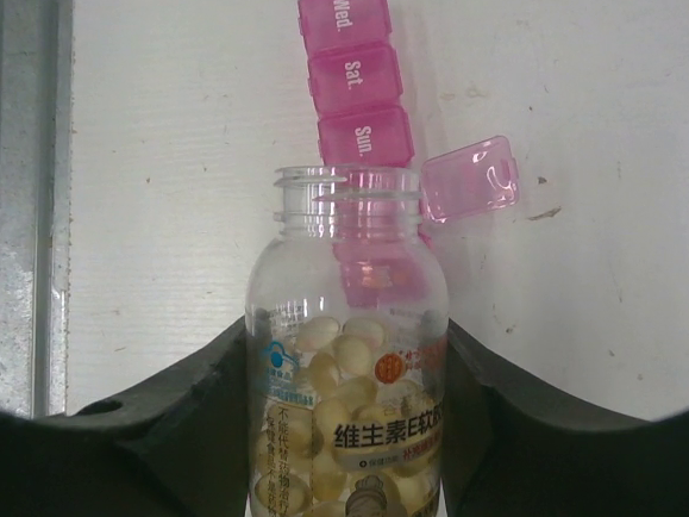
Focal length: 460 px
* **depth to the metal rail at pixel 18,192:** 23.7 centimeters
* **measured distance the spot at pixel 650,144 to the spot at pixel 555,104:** 4.8 centimeters
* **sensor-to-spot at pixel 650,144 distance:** 21.6 centimeters
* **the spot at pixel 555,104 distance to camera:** 22.0 centimeters
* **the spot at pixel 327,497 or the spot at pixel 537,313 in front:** the spot at pixel 327,497
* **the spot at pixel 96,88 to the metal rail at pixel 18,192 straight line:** 6.6 centimeters
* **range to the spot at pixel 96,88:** 23.5 centimeters
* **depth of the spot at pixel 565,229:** 21.5 centimeters
